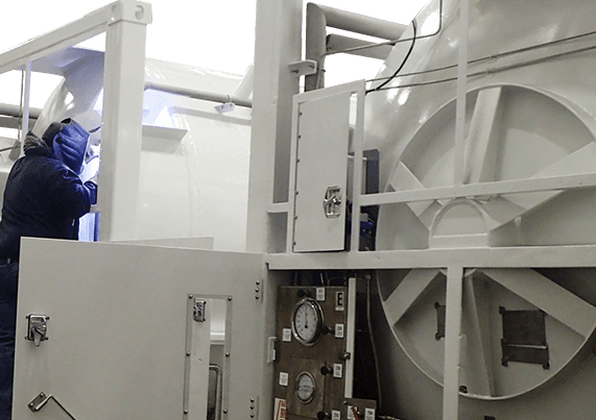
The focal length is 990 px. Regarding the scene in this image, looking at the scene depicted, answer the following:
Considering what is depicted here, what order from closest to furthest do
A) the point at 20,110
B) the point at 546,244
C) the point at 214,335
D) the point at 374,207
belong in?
the point at 546,244, the point at 374,207, the point at 214,335, the point at 20,110

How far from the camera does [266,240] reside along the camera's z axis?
21.7ft

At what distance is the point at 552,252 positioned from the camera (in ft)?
15.9

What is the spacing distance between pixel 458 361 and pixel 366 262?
36.4 inches

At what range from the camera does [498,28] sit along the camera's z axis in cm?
569

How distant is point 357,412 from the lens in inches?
229

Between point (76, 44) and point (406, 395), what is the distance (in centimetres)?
408

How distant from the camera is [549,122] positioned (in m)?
5.27

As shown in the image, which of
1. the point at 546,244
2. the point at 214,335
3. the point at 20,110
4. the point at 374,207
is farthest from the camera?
the point at 20,110

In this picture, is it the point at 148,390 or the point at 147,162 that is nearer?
the point at 148,390

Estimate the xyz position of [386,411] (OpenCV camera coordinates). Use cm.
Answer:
(54, 123, 607)

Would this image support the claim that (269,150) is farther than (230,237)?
No

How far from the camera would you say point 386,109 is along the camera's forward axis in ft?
20.9

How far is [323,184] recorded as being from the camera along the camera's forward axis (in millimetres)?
6146

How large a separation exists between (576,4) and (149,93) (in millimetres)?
3967

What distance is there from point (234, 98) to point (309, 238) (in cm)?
273

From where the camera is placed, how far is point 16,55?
882 centimetres

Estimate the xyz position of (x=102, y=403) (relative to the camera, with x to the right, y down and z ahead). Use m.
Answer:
(-1.13, 1.12, 5.71)

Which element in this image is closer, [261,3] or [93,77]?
[261,3]

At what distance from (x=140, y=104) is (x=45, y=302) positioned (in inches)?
87.8

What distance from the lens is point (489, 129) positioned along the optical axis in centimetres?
544

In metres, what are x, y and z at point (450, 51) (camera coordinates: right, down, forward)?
(0.91, -0.95, 6.00)

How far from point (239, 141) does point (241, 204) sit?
60 cm
